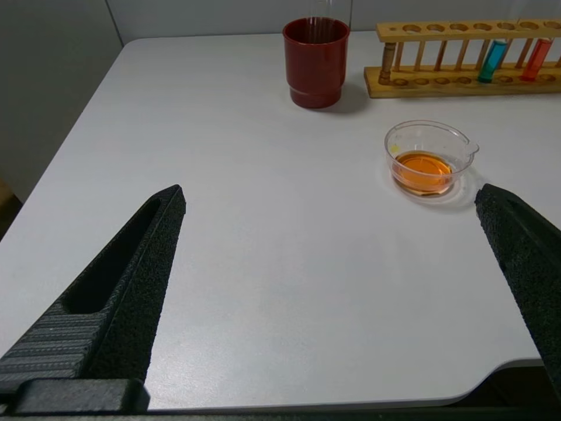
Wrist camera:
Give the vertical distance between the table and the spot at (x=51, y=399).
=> It's 217mm up.
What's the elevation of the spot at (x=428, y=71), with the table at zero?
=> Its height is 16mm.
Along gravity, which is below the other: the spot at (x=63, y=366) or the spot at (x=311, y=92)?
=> It's the spot at (x=311, y=92).
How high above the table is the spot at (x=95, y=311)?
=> Its height is 212mm.
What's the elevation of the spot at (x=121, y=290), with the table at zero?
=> Its height is 210mm.
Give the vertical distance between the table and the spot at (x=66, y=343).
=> Its height is 214mm.
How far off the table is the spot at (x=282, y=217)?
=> Its height is 0mm.
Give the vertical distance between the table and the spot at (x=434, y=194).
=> It's 0mm up.
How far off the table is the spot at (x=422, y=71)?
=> Its height is 16mm.
